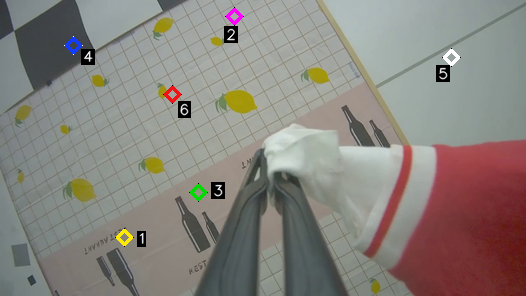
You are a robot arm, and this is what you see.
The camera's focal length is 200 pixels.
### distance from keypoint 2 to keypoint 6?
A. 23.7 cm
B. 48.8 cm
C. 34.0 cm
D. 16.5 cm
C

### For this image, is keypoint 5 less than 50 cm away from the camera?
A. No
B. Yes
A

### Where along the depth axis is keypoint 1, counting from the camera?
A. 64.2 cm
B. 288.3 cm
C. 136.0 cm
A

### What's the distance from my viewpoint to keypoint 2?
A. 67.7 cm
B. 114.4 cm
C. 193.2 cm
A

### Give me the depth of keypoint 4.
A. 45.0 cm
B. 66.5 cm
B

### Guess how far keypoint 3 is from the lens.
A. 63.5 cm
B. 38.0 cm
A

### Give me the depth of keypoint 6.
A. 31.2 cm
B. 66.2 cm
B

